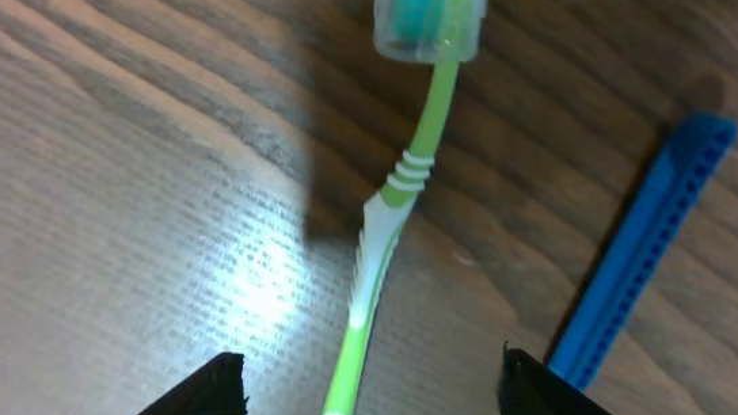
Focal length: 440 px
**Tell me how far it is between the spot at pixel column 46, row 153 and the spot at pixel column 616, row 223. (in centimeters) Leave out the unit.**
16

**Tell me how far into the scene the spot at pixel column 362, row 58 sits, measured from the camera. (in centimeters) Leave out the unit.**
11

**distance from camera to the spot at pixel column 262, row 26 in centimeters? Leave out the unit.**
11

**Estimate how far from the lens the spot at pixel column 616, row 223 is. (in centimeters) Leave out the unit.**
12

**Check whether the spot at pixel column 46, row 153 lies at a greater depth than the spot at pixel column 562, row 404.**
yes

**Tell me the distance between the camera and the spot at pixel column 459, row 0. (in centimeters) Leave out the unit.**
9

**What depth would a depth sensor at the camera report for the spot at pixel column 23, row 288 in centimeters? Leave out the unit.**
14

